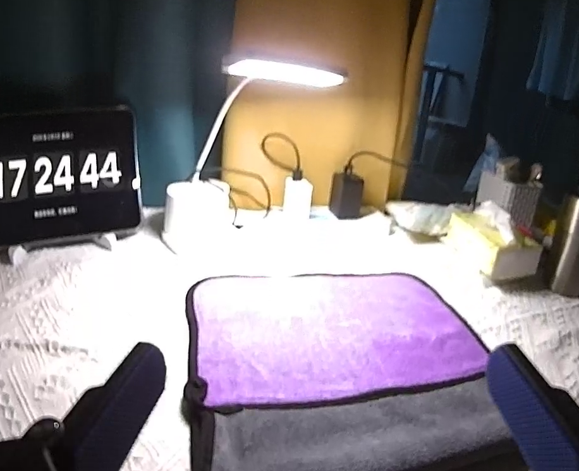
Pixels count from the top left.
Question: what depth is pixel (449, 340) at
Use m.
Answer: 0.382 m

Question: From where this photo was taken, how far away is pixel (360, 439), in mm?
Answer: 253 mm

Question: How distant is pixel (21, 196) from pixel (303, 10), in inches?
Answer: 18.4 in

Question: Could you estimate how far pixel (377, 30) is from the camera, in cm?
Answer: 50.4 cm

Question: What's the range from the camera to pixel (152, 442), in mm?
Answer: 243 mm

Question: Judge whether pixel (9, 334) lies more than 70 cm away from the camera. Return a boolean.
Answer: false

